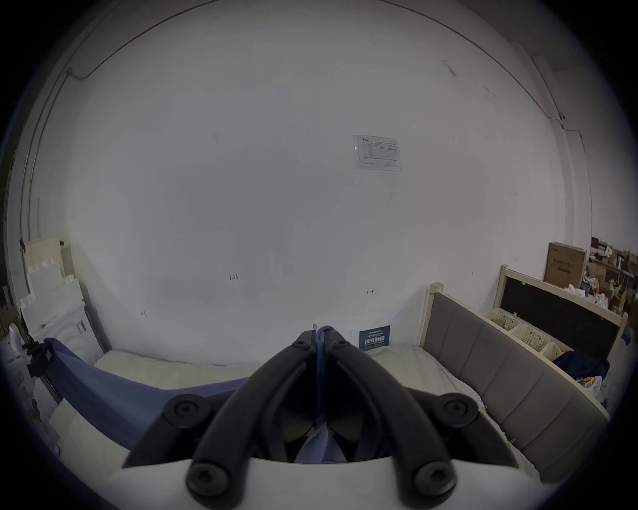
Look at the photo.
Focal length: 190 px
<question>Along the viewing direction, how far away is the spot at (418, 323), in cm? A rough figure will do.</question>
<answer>93</answer>
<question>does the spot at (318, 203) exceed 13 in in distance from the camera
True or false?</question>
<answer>True.</answer>
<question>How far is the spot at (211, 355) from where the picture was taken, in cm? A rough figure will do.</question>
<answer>81</answer>
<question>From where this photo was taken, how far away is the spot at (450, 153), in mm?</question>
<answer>773</answer>
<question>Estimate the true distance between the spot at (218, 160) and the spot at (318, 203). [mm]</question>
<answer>472</answer>
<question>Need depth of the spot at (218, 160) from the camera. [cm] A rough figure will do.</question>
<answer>66</answer>
